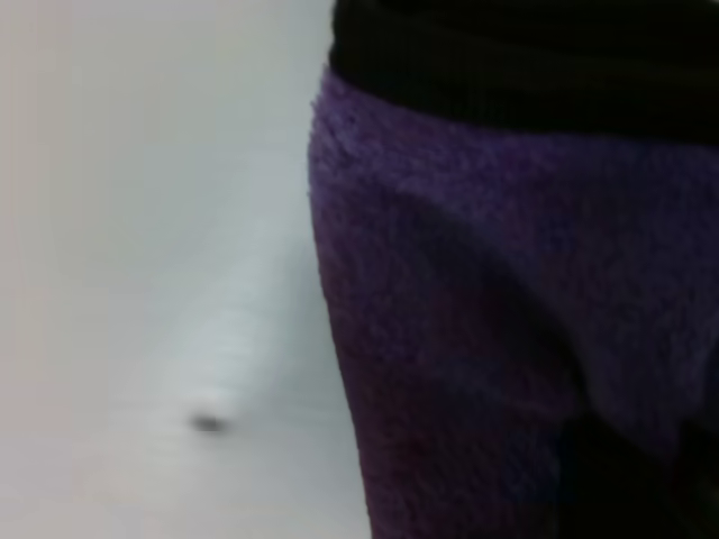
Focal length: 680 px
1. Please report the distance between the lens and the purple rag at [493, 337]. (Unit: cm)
12.1 centimetres
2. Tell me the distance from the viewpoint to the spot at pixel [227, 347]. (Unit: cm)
12.9 centimetres
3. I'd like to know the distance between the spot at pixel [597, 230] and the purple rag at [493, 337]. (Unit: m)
0.025 metres
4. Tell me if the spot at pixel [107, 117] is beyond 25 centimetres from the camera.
No
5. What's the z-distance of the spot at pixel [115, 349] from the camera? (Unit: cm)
13.0 centimetres
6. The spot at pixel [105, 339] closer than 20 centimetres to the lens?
Yes
